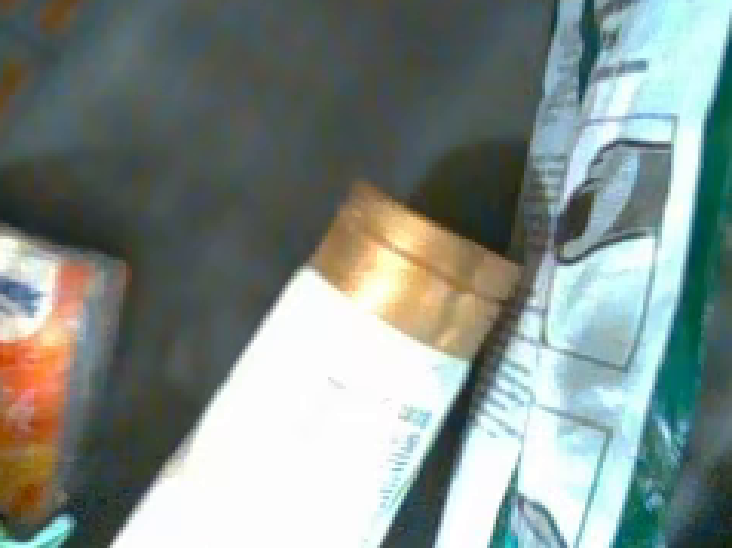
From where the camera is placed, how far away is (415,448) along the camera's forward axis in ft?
0.789

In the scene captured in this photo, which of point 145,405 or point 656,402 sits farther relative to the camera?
point 145,405

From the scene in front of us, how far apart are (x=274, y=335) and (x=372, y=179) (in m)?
0.064

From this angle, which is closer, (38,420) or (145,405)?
(38,420)

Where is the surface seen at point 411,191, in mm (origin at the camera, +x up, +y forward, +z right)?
(23, 278, 13)

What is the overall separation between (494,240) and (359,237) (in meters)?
0.058

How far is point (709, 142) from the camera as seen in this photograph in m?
0.134

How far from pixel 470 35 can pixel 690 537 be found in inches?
5.81

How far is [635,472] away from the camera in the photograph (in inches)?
5.40

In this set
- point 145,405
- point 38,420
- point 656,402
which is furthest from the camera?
point 145,405

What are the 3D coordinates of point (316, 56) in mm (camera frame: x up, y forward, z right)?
(62, 280, -14)

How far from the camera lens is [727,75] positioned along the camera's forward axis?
0.438ft

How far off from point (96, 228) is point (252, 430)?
0.285 feet

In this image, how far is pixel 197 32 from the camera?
285 mm

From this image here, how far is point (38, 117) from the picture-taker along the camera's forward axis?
0.926ft

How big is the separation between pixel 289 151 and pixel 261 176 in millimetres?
10

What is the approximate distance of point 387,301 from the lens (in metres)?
0.230

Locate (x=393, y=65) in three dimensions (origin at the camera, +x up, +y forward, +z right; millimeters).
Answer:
(58, 278, 7)

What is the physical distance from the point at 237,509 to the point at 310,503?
19mm

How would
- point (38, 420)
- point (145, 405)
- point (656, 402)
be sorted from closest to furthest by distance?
point (656, 402) → point (38, 420) → point (145, 405)

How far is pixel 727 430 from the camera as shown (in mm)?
267

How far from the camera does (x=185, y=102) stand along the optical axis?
0.285 meters
